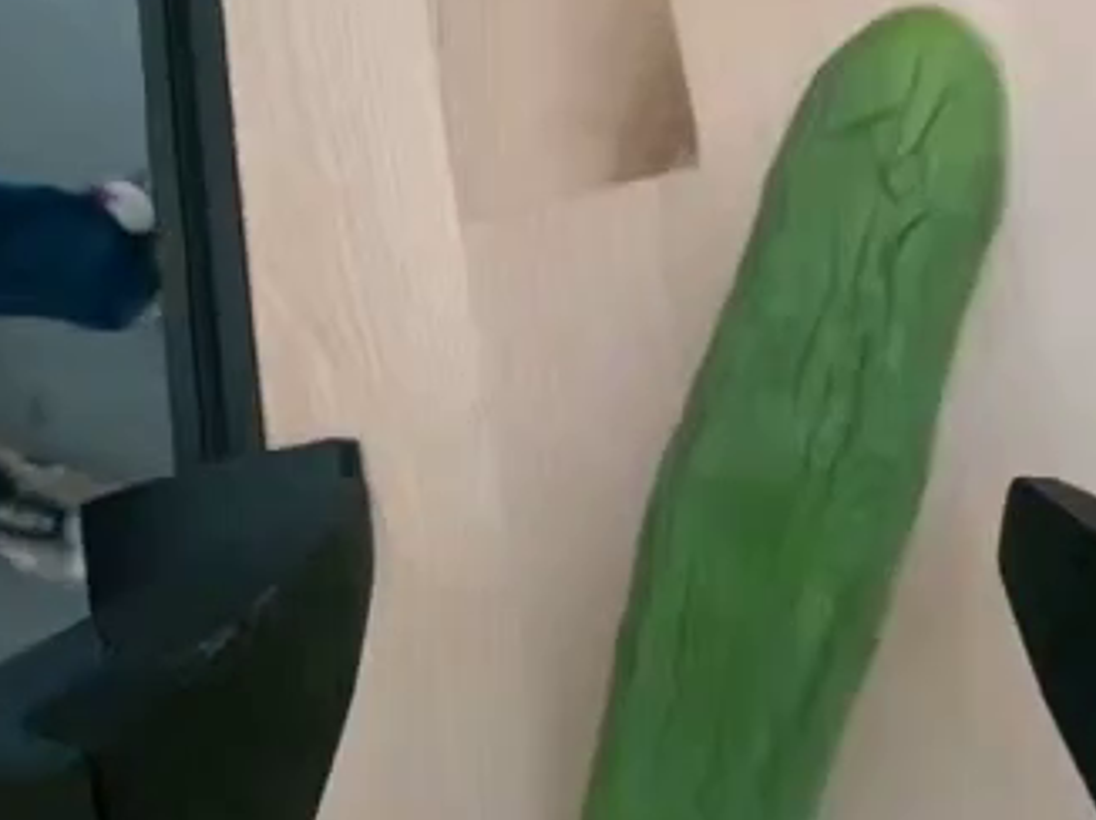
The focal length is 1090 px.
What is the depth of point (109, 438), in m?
1.18
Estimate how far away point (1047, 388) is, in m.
0.17
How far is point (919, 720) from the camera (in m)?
0.17
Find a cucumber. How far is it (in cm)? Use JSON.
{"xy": [795, 465], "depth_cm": 15.1}
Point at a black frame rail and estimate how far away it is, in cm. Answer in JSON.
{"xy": [176, 62], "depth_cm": 23.1}
